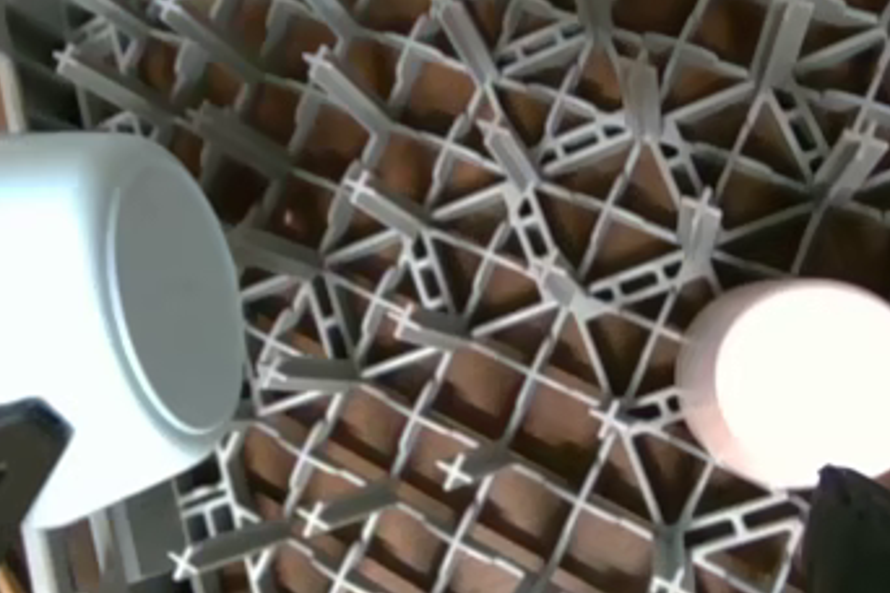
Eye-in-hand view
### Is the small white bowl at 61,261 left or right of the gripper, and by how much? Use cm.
Left by 8.1 centimeters

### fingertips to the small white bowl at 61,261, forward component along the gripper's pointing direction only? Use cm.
10.6 centimeters

